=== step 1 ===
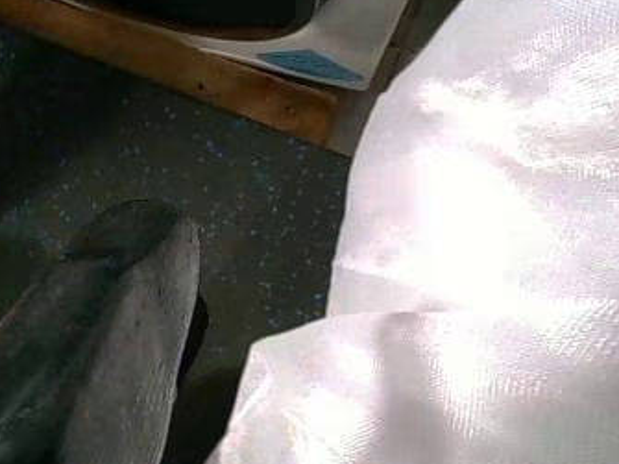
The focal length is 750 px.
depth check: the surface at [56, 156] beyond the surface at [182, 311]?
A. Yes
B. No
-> A.
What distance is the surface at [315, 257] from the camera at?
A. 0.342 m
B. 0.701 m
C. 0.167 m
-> B.
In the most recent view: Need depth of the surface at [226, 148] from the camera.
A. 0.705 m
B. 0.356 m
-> A.
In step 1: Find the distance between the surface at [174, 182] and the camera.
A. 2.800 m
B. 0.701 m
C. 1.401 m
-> B.
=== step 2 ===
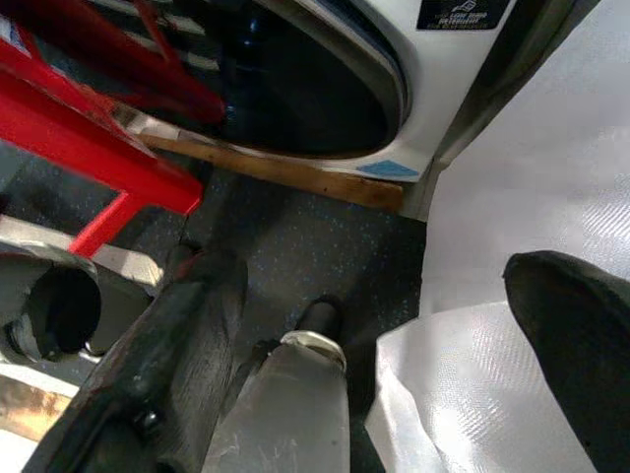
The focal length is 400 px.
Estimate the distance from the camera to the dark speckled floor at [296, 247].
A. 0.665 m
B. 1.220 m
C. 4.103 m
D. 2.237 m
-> A.
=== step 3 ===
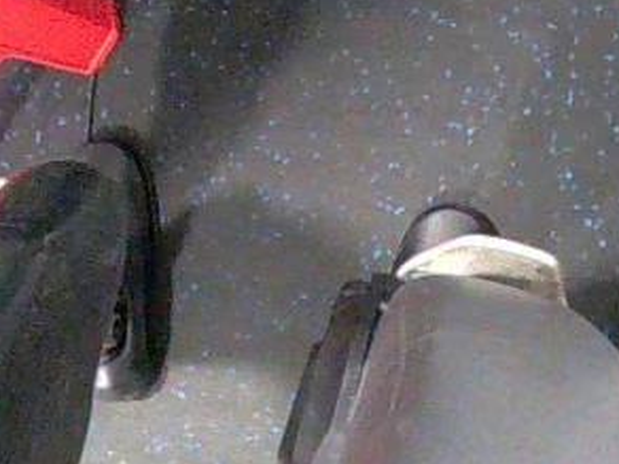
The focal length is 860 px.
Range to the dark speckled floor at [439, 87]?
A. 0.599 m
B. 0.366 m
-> A.
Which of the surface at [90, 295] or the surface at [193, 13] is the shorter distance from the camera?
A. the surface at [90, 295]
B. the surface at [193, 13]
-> A.
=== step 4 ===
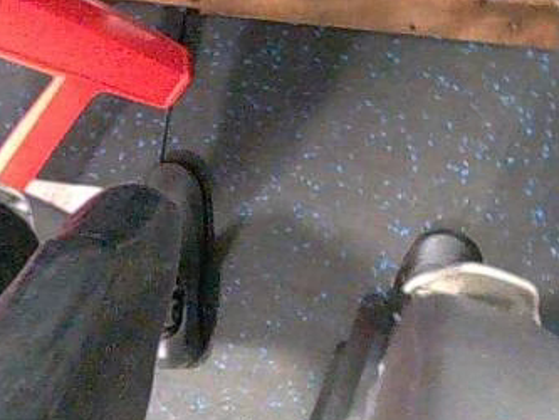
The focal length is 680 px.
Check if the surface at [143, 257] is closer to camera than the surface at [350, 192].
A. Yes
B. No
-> A.
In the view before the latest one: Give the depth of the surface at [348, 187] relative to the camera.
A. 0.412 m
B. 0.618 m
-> B.
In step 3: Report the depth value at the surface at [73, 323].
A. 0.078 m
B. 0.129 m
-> A.
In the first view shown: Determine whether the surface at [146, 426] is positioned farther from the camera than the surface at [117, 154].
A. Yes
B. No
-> B.
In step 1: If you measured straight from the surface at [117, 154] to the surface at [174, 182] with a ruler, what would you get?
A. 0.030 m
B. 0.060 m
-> B.
